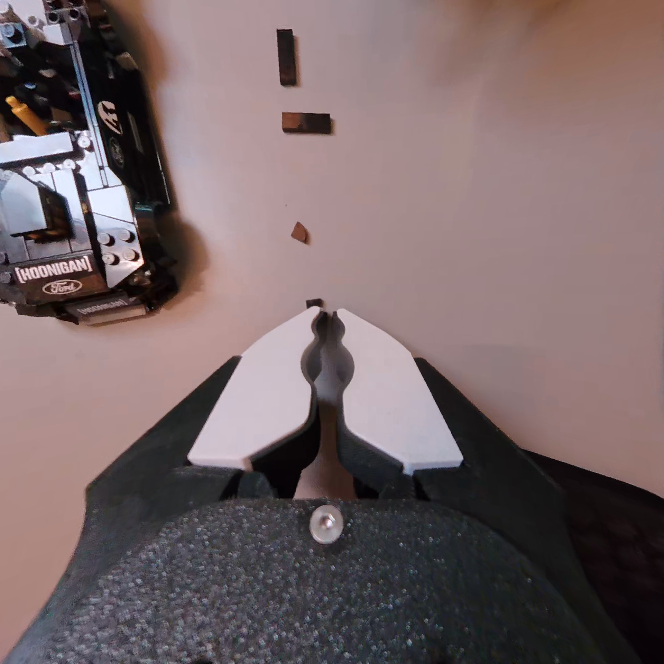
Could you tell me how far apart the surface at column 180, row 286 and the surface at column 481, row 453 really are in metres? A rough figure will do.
0.15 m
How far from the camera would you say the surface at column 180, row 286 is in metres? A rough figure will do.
0.14 m
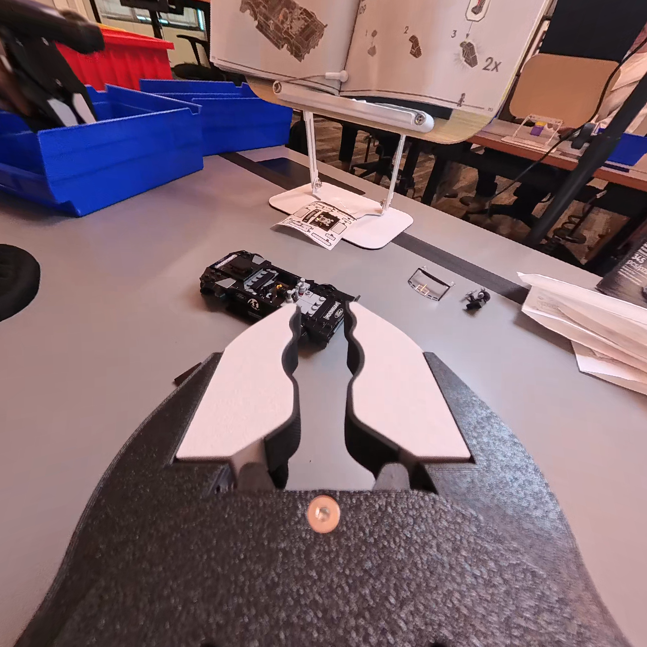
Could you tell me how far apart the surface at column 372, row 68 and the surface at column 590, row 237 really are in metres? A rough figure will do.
3.14 m
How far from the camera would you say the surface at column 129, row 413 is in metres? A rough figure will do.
0.20 m
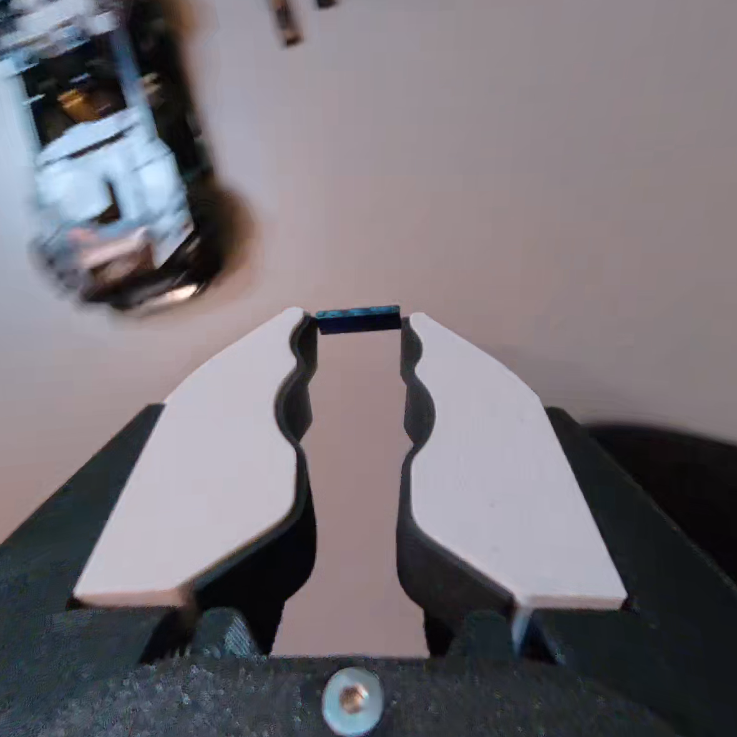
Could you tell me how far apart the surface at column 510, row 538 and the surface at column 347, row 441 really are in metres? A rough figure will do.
0.15 m
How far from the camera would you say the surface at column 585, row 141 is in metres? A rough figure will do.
0.20 m
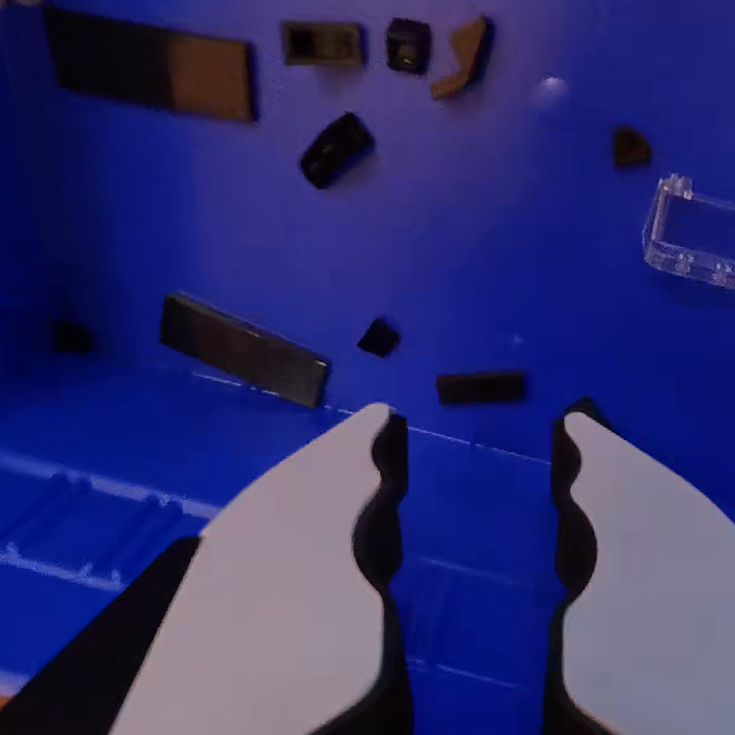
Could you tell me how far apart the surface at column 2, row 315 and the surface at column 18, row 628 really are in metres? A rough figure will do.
0.09 m
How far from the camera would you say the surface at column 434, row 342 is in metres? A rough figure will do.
0.19 m
